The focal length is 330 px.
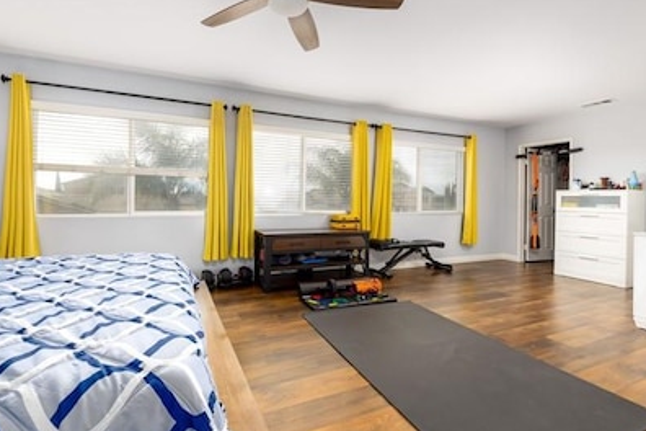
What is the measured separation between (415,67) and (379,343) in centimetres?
267

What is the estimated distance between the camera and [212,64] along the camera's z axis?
10.4 feet

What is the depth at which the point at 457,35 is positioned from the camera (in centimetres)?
285

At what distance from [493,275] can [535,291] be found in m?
0.79

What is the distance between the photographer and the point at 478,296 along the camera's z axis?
393 centimetres

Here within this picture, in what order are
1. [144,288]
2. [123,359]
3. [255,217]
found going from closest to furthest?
1. [123,359]
2. [144,288]
3. [255,217]

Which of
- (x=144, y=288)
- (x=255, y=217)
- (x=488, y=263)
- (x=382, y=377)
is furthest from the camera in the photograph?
(x=488, y=263)

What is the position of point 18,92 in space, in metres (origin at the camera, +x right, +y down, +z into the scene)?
(-2.90, -1.17, 2.74)

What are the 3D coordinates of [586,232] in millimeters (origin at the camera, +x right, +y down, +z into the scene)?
(3461, 203, 5065)

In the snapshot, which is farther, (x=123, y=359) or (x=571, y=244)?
(x=571, y=244)

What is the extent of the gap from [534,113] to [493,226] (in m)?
1.93

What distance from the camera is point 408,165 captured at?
17.9 ft

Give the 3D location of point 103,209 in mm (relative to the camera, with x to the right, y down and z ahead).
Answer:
(-2401, -72, 3295)

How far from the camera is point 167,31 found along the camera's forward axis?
2508mm

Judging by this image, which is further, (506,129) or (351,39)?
(506,129)

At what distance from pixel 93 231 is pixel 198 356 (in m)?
3.09

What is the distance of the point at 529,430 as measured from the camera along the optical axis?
1702 mm

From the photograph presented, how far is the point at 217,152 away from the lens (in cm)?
372

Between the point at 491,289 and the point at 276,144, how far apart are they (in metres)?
3.12

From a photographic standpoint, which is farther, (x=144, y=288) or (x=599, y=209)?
(x=599, y=209)

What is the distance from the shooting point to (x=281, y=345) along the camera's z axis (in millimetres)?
2386

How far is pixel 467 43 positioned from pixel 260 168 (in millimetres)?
2518

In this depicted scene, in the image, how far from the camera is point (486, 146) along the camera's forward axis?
610 centimetres
